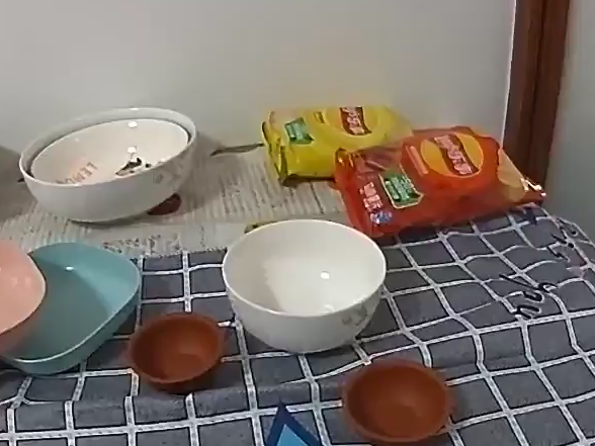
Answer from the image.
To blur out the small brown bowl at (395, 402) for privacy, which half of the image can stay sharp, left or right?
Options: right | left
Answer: left
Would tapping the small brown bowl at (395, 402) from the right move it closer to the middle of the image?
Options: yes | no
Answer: yes
